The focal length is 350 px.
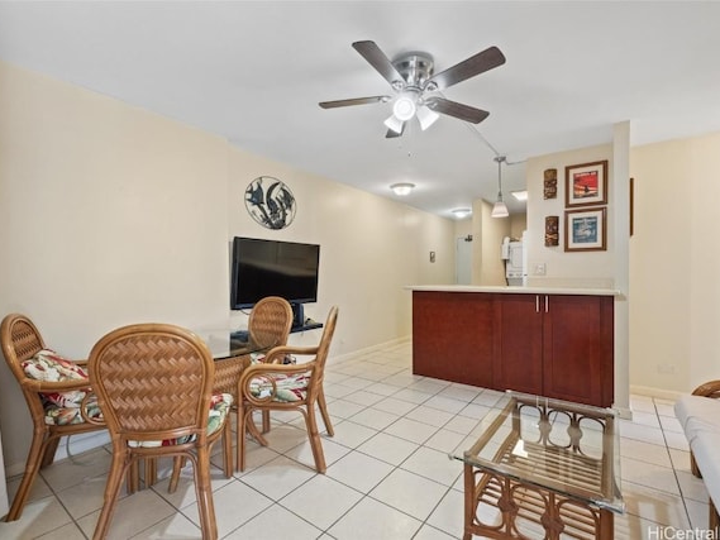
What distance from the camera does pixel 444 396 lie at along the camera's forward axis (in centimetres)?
328

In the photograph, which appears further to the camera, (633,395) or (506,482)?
(633,395)

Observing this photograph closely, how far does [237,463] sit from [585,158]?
12.9 ft

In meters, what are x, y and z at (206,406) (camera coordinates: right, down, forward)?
(-0.65, 0.58, 1.45)

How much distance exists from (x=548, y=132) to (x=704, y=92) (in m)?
0.94

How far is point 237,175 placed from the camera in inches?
132

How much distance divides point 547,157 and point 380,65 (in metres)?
2.72

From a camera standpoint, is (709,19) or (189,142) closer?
(709,19)

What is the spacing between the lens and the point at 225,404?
176cm

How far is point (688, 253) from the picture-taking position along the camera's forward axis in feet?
10.5

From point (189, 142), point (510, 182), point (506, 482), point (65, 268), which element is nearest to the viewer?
point (506, 482)

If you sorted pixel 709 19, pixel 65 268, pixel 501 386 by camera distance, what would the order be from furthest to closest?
pixel 501 386 > pixel 65 268 > pixel 709 19

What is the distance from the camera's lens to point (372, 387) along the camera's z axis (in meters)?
3.55

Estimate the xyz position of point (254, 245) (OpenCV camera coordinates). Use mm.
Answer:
(-1025, -234, 3331)

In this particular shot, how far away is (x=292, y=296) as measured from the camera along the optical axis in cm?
373

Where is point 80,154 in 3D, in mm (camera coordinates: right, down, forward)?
(-1836, -755, 2202)

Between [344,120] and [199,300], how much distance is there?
1.92 metres

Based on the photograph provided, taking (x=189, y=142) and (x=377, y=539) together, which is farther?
(x=189, y=142)

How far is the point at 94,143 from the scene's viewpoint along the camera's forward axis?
2268mm

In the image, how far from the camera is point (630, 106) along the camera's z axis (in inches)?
103

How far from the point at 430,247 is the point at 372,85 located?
481 cm

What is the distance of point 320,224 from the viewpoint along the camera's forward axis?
4288 mm

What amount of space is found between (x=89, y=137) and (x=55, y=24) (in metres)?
0.73
